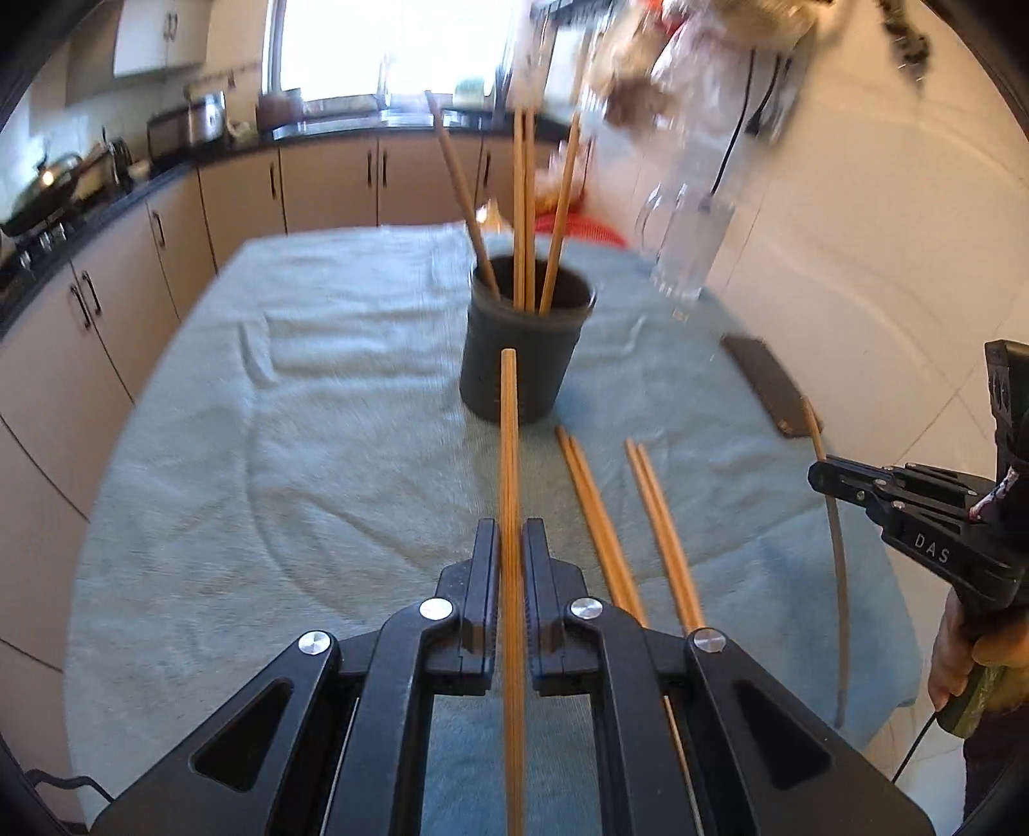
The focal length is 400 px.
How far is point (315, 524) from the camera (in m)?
0.212
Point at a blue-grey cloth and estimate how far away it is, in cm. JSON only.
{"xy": [301, 465], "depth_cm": 23.6}
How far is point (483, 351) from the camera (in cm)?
24.9
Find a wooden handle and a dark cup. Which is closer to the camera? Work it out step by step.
Wooden handle: at (458, 181), depth ~ 19.8 cm
Dark cup: at (545, 341), depth ~ 23.3 cm
Compare the depths: 19.8 < 23.3
Closer: wooden handle
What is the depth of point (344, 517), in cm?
21.9
